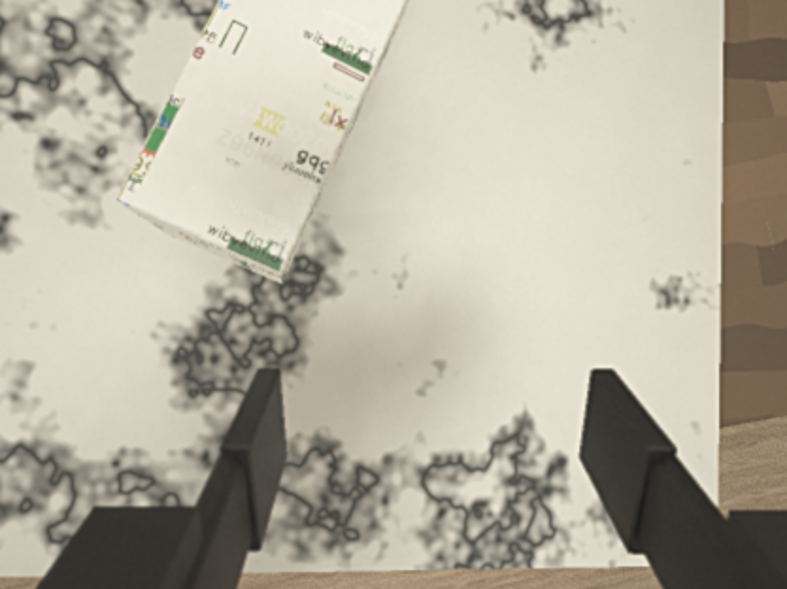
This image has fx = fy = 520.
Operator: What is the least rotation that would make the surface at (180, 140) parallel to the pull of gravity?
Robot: Roughly 90 degrees.
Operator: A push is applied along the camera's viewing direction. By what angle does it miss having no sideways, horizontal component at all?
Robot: Roughly 12 degrees.
